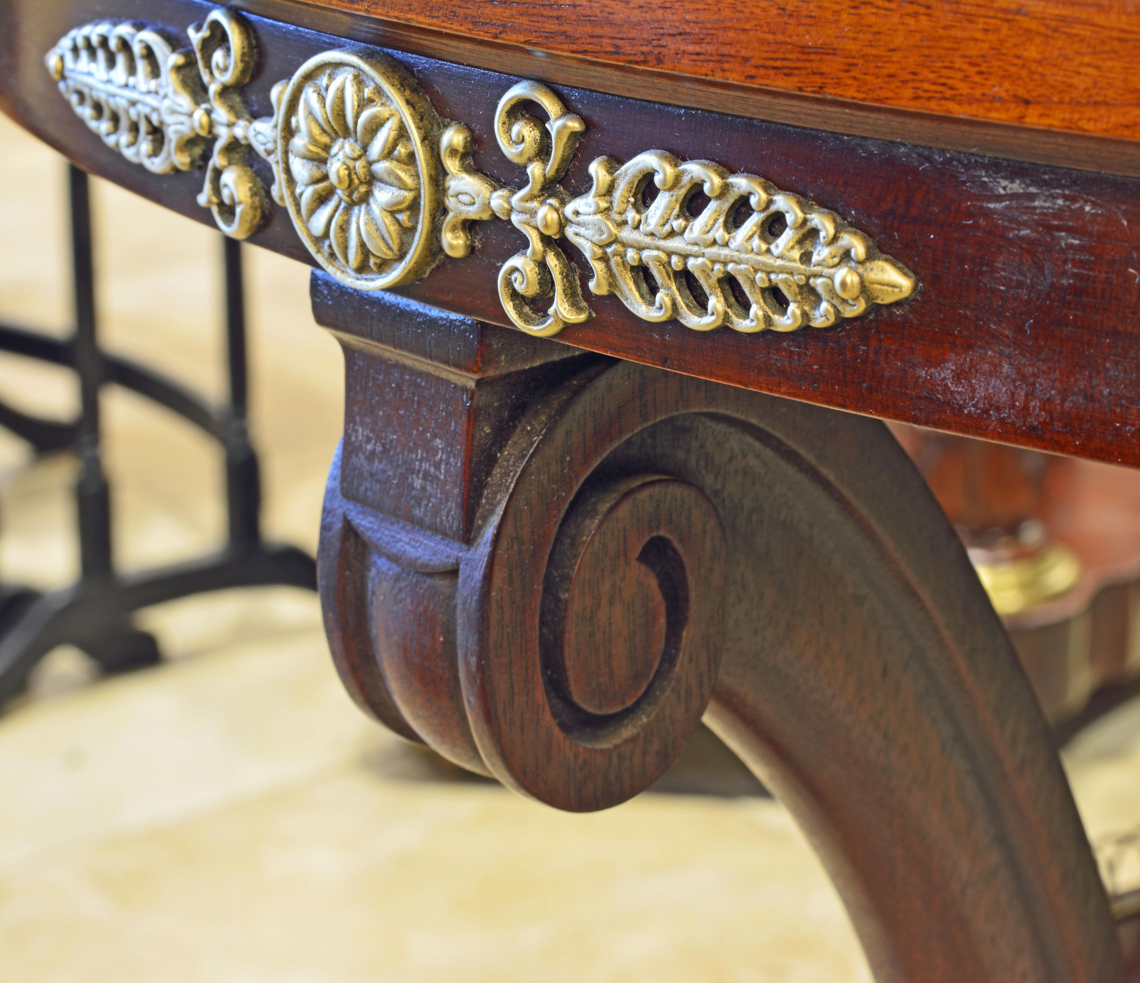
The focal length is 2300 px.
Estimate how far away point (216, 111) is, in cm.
59.2
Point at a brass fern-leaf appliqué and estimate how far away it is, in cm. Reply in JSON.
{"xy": [725, 250], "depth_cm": 49.6}
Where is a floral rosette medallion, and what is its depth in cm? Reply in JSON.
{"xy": [360, 168], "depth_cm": 54.9}
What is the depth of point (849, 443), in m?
0.674
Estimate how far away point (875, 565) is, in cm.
68.7
